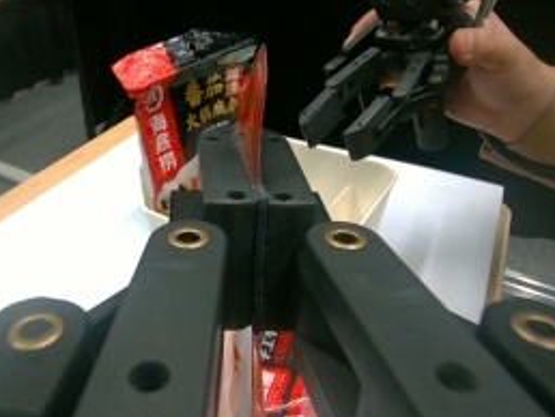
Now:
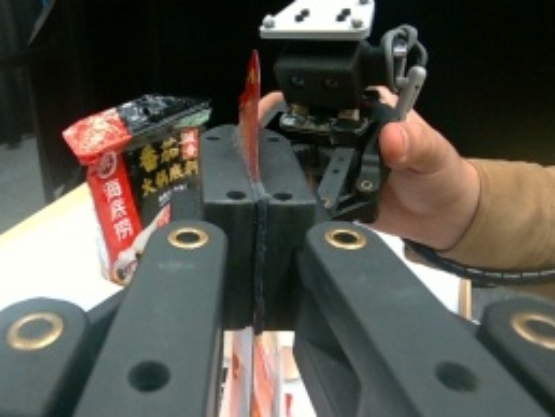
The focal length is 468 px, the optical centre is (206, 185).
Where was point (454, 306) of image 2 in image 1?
[492, 250]
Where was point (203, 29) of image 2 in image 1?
out of view
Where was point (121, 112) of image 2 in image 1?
[168, 47]
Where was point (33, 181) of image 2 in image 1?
[75, 117]
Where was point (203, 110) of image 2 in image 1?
[248, 46]
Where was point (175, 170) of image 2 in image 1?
[218, 106]
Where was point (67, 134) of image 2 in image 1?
[117, 67]
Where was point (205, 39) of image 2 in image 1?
out of view
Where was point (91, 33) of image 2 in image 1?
out of view
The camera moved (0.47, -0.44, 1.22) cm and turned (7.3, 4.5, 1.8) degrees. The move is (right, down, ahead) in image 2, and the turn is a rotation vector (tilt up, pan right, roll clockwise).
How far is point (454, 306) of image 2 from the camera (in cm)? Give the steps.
In image 1: (492, 250)
Lens distortion: small
Corrected for the turn = (492, 250) rotated by (-7.3, -4.5, -1.8) degrees = (453, 300)
Disparity in y = 300 - 306 = -6 px, too small to triangulate
Depth ≈ 47.7 cm
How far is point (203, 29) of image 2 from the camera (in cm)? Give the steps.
In image 1: out of view, so can't triangulate
Depth ≈ 131.3 cm
